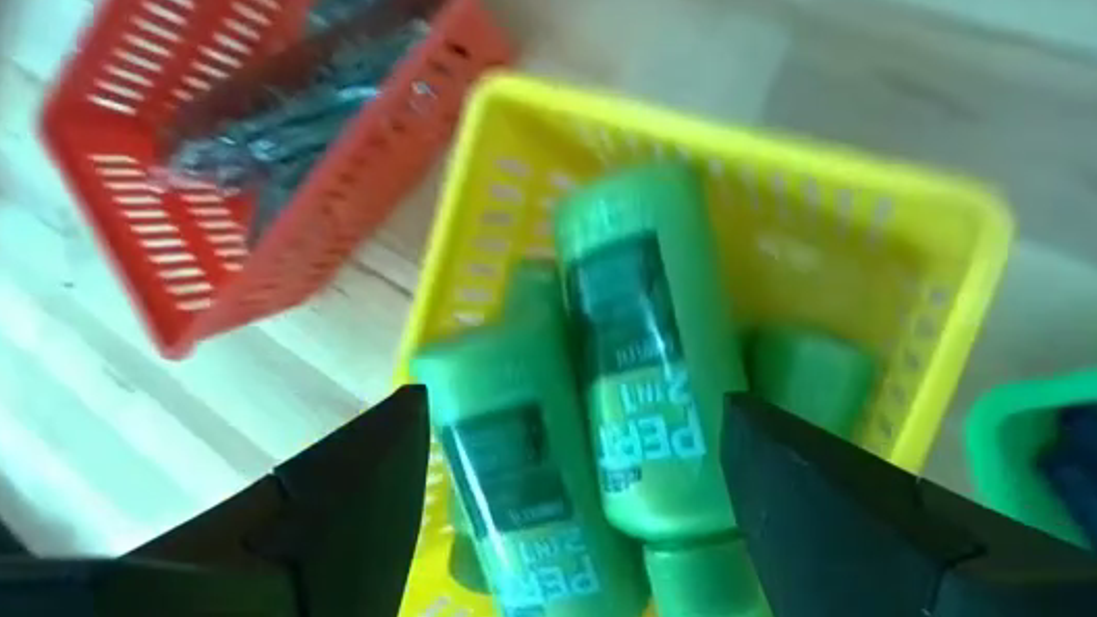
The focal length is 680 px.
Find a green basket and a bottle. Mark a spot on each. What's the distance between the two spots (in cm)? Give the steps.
Green basket: at (1012, 416), depth ≈ 16.3 cm
Bottle: at (813, 372), depth ≈ 15.4 cm
Gap across the image ≈ 5.5 cm
Depth gap = 16.3 - 15.4 = 0.9 cm
Total distance = √(gap across the image² + depth gap²) = √(5.5² + 0.9²) = 5.6 cm
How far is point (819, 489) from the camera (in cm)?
7.7
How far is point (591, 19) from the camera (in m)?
0.24
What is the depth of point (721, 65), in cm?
21.7
